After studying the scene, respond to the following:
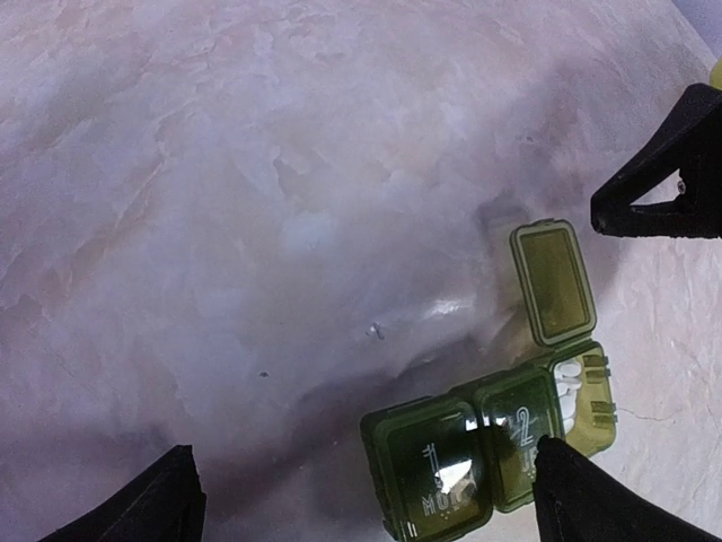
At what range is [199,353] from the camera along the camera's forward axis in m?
0.107

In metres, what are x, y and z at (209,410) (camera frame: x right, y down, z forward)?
(-0.044, 0.040, 0.105)

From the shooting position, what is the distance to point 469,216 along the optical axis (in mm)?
140

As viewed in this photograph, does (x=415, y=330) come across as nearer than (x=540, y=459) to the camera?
No

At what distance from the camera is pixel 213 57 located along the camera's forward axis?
0.128m

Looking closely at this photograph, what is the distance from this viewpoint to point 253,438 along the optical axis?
0.106 meters

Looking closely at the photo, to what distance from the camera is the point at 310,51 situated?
139mm

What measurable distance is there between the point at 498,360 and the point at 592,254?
0.230 feet

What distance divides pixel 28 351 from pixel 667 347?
26.8cm

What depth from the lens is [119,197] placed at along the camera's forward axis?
110 millimetres

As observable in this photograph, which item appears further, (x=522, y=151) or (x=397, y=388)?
(x=522, y=151)

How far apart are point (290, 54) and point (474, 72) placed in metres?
0.081

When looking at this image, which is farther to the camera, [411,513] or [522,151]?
[522,151]

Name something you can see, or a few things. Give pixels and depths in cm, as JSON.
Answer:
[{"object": "containers", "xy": [474, 446], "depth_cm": 9.7}]

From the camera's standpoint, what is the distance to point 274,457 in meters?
0.106

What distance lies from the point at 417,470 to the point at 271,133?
0.370 feet

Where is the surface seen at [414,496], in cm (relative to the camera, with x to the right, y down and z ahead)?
(1.3, 5.7, 9.0)

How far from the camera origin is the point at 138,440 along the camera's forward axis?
97mm
